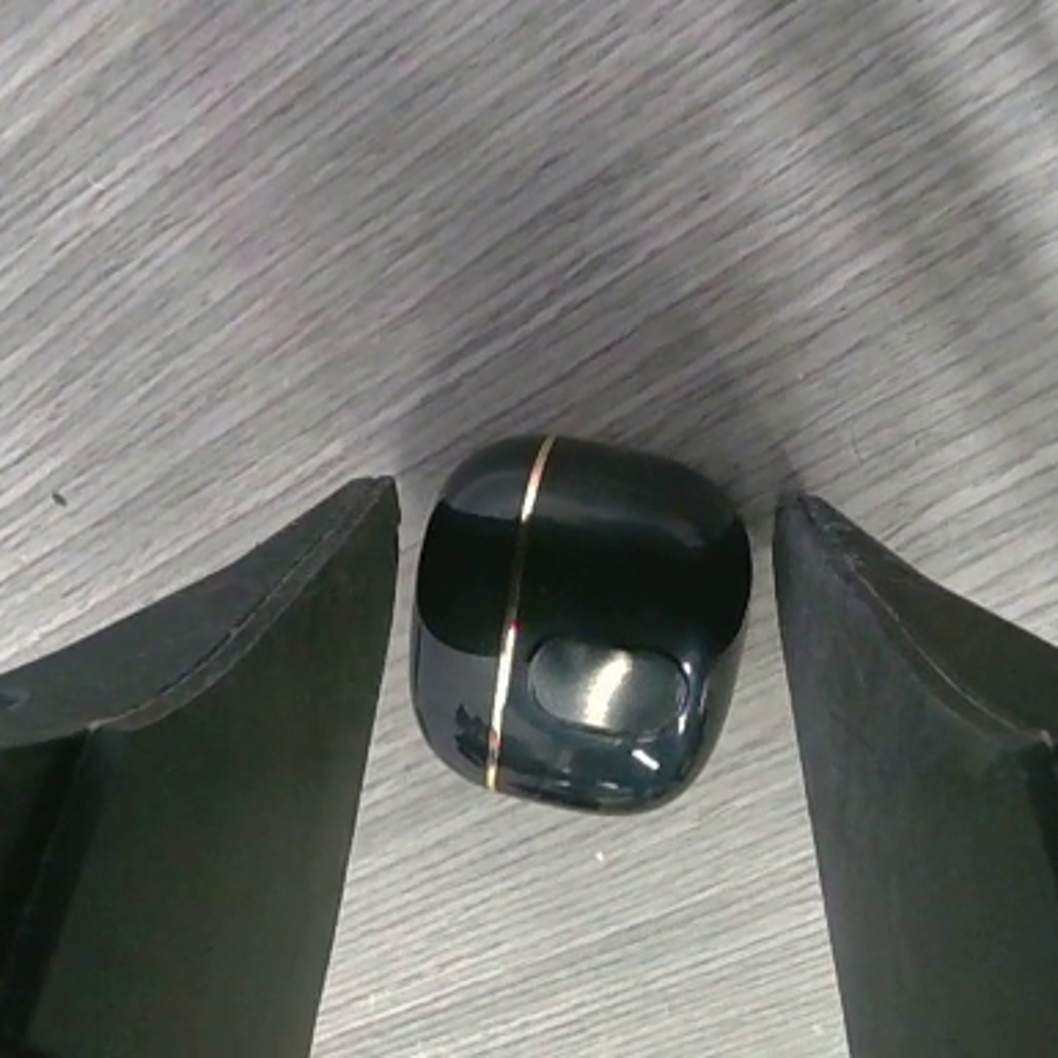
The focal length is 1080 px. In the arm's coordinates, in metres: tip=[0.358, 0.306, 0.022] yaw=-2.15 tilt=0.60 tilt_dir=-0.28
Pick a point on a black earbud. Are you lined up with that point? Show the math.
Black earbud: pixel (583, 575)
Where the gripper would land if lowered straight down: (583, 527)
Offset right in the picture: about 0.003 m
Offset up in the picture: about 0.001 m
Picture right, in the arm's axes = (cos(yaw), sin(yaw)) = (cos(-2.15), sin(-2.15)) = (-0.547, -0.837)
Picture up, in the arm's axes = (-sin(yaw), cos(yaw)) = (0.837, -0.547)
Move = offset right * picture right + offset up * picture up = 0.003 * (-0.547, -0.837) + 0.001 * (0.837, -0.547) = (-0.001, -0.003) m
Goal = tip + move = (0.358, 0.306) + (-0.001, -0.003) = (0.357, 0.303) m
Length of the move = sqrt((-0.001)^2 + (-0.003)^2) = 0.003 m
Lined up (within 0.02 m)? 0.003 < 0.02, so yes
